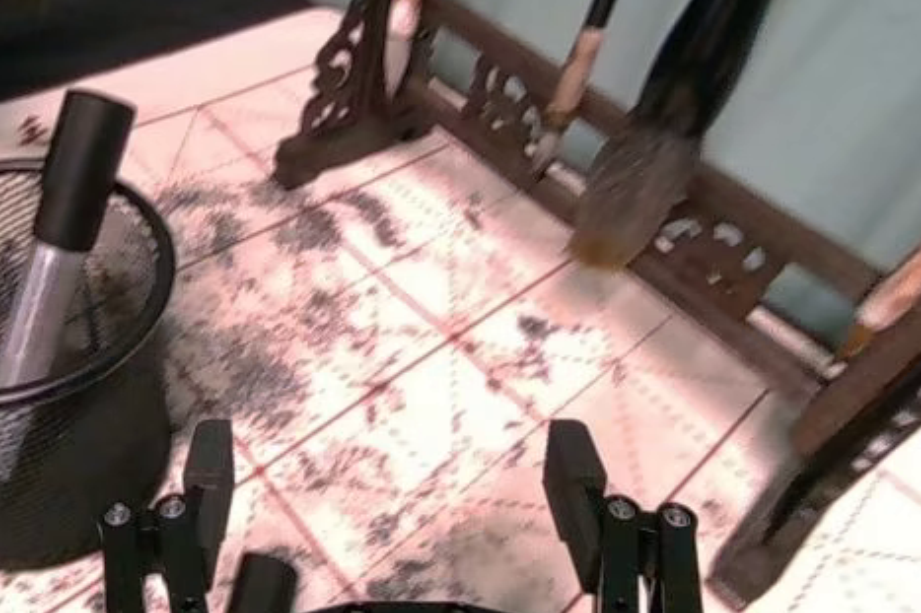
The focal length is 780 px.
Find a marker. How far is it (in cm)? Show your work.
Location: (255, 590)
Endpoints: (233, 586), (294, 601)
Apparent size = sqrt((294 - 233)^2 + (601 - 586)^2) = 63 px
True size: about 1.9 cm
Distance from the camera = focal length * true size / apparent size = 780 * 1.9 / 63 = 23.5 cm
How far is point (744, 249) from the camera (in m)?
0.26
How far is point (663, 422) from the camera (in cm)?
31.0
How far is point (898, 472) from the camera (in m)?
0.31
